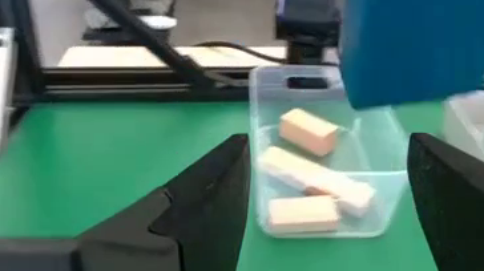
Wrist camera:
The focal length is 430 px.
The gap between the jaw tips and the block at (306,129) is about 363 mm.
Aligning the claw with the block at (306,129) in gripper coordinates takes 10 mm to the right and 163 mm down.
